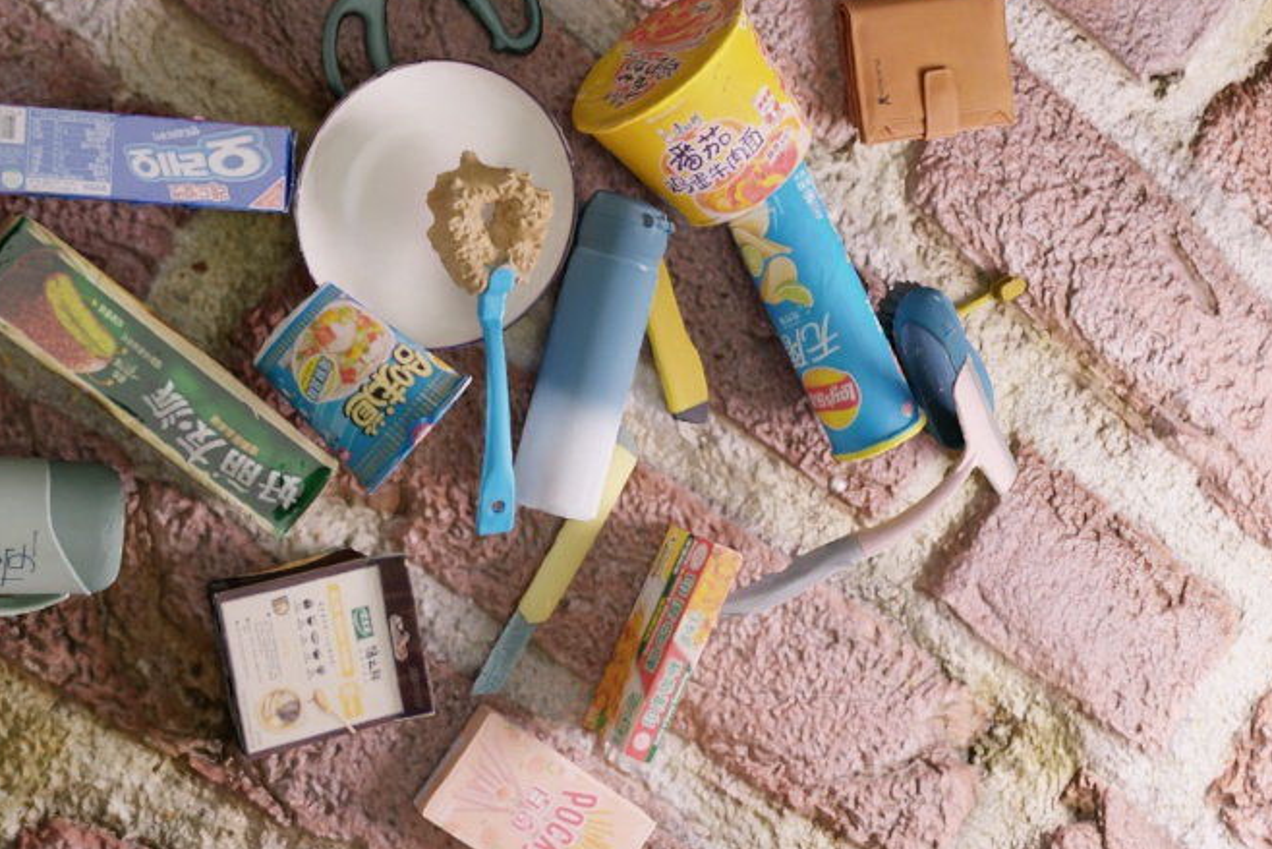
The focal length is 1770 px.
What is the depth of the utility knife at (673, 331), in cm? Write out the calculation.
Edges: (661, 260), (706, 421)
True size parallel to the image plane ≈ 11.7 cm
Size in the image = √((706 - 661)² + (421 - 260)²) = 167 px
Distance from the camera = focal length · true size / size in the image = 1770 · 11.7 / 167 = 124.0 cm
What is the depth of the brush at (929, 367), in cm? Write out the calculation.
Edges: (896, 286), (963, 448)
True size parallel to the image plane ≈ 12.7 cm
Size in the image = √((963 - 896)² + (448 - 286)²) = 175 px
Distance from the camera = focal length · true size / size in the image = 1770 · 12.7 / 175 = 128.5 cm
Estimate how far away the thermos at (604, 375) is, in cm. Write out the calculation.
Edges: (631, 197), (549, 513)
True size parallel to the image plane ≈ 22.0 cm
Size in the image = √((631 - 549)² + (513 - 197)²) = 326 px
Distance from the camera = focal length · true size / size in the image = 1770 · 22.0 / 326 = 119.4 cm
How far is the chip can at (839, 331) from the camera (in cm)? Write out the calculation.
Edges: (772, 192), (892, 450)
True size parallel to the image plane ≈ 20.0 cm
Size in the image = √((892 - 772)² + (450 - 192)²) = 285 px
Distance from the camera = focal length · true size / size in the image = 1770 · 20.0 / 285 = 124.2 cm
